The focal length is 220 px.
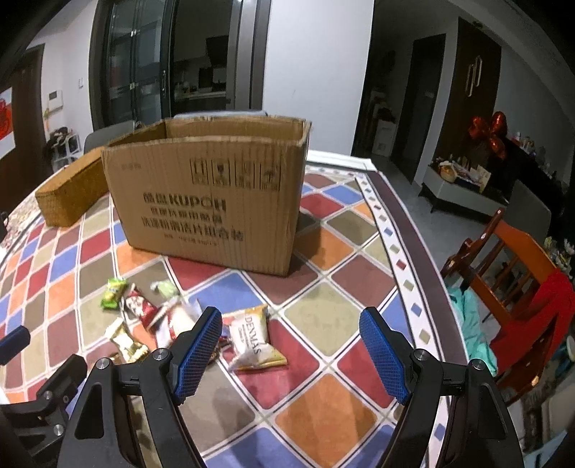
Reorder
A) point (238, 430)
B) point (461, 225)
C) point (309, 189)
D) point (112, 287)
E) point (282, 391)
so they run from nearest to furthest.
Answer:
point (238, 430) < point (282, 391) < point (112, 287) < point (309, 189) < point (461, 225)

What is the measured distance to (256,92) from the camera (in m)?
1.096

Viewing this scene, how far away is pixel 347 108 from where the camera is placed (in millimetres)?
1131

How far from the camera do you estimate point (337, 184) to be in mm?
458

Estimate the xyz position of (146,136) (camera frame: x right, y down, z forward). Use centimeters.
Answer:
(-21.0, -16.2, 24.3)

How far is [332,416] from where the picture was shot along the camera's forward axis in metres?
0.145

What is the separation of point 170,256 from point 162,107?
1.610 metres

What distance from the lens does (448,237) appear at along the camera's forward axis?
65.30 inches

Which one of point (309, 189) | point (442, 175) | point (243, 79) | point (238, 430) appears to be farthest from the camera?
point (442, 175)

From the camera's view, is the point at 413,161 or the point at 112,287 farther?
the point at 413,161

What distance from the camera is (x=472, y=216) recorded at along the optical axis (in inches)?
78.81

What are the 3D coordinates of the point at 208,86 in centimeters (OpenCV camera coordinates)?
(-137.3, -268.3, 279.9)

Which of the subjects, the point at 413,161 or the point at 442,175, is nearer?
the point at 442,175

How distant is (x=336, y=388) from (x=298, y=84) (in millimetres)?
1401

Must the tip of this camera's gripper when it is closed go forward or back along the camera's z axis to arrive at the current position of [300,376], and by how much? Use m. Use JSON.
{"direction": "forward", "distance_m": 0.043}

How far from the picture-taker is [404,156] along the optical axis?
269.6 centimetres

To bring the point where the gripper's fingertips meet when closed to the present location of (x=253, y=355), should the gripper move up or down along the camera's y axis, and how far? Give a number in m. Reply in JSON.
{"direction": "down", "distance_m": 0.050}

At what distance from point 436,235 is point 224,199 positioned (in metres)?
1.975

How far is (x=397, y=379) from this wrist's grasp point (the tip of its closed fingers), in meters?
0.076

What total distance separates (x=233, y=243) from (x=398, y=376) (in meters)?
0.196

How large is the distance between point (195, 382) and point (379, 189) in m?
0.495

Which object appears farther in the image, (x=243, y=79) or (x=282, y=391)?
(x=243, y=79)

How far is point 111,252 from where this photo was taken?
0.843 ft

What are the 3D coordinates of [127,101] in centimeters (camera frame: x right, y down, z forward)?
(-133.0, -119.3, 113.1)

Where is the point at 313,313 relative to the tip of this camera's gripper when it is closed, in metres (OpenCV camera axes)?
(0.023, 0.032, 0.095)

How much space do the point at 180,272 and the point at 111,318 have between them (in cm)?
10.8

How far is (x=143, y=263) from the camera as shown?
250 millimetres
